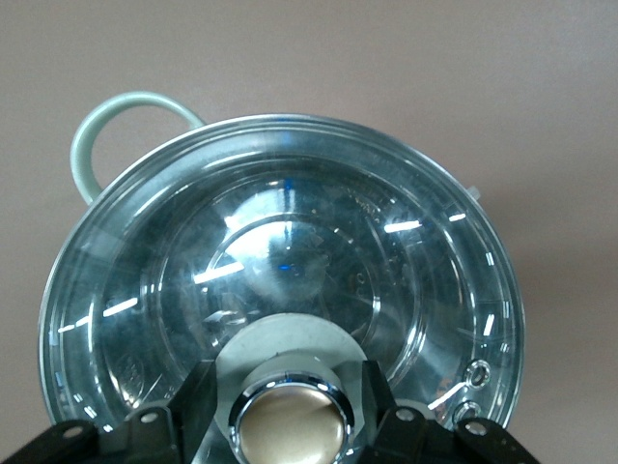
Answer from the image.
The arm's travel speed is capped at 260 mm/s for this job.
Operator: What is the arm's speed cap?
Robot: The arm's travel speed is capped at 260 mm/s.
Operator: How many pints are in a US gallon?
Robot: 8 pints
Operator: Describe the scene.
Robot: A round, shiny pot with a clear lid sits on a plain brownish surface, with a pale green loop handle at the upper left. The lid has a knob with a metal rim and a golden top, and bright lights reflect off the glass. Two black gripper fingers reach in from the bottom edge, on either side of the knob.
Operator: Where along the depth axis is the lid at column 319, row 242, counting from the camera?
Robot: The range from the camera to the lid at column 319, row 242 is 211 millimetres.
Operator: Measure how far the lid at column 319, row 242 and the brass knob at column 291, row 426 are from each other.
Robot: Between the lid at column 319, row 242 and the brass knob at column 291, row 426, the distance is 103 millimetres.
Operator: Tell me: the brass knob at column 291, row 426 or the point at column 41, row 358, which is nearer the camera?
Robot: Between the brass knob at column 291, row 426 and the point at column 41, row 358, the lens is nearest to the brass knob at column 291, row 426.
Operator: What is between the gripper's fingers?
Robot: The lid's knob
